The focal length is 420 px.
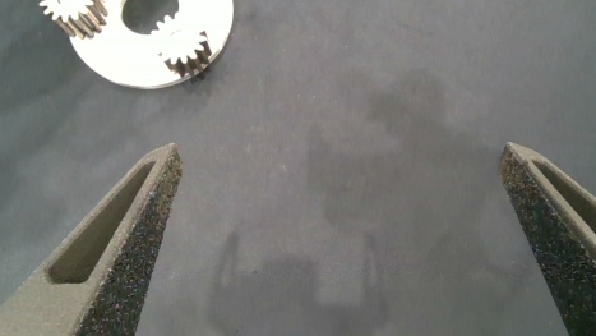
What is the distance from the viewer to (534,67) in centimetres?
35.3

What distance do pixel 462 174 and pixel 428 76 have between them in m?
0.088

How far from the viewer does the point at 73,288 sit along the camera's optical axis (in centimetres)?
7.7

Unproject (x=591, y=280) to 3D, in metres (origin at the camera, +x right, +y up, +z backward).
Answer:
(0.060, -0.023, -0.082)

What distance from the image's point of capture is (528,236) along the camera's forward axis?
0.109m

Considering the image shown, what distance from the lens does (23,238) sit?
318mm

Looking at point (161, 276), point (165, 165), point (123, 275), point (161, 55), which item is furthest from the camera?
point (161, 55)

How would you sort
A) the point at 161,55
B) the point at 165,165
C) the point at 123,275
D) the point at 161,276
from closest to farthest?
the point at 123,275 → the point at 165,165 → the point at 161,276 → the point at 161,55

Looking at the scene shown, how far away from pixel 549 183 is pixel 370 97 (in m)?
0.251

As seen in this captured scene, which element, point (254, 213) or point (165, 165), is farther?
point (254, 213)

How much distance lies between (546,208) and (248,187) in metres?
0.250

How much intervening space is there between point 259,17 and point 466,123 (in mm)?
196

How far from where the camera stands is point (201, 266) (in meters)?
0.316

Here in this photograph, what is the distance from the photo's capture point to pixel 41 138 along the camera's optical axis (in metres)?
0.334

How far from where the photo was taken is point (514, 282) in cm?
31.7

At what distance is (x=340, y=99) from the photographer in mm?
345

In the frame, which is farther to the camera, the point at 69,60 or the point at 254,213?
the point at 69,60

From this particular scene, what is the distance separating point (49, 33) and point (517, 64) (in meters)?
0.400

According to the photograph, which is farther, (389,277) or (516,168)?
(389,277)

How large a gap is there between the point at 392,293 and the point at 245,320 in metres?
0.113

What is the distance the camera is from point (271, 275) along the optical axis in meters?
0.315

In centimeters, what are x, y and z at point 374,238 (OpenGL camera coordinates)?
(6.0, -5.5, -32.2)

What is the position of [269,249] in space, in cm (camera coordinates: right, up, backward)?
(-2.1, -6.3, -31.9)
